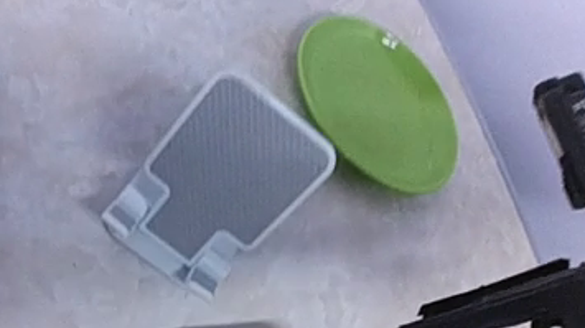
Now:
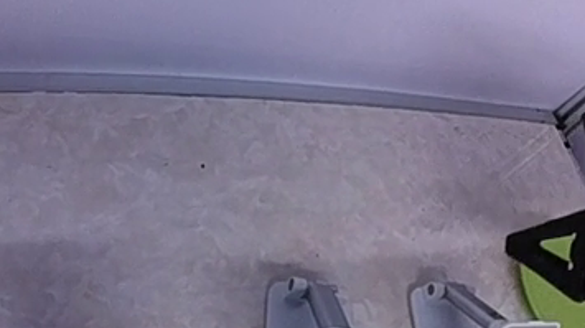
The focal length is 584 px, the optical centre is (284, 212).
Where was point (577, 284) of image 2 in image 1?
moved
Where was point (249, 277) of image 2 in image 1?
out of view
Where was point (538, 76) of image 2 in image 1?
out of view
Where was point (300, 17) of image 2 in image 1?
out of view
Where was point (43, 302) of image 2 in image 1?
out of view
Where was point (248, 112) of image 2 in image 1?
out of view
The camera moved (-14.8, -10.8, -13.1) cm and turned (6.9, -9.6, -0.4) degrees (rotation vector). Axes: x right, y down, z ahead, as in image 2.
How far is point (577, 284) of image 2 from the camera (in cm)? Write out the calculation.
In image 1: it moved, so can't triangulate
Depth ~ 37.1 cm
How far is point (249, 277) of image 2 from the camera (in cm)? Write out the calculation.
In image 1: out of view, so can't triangulate
Depth ~ 41.7 cm
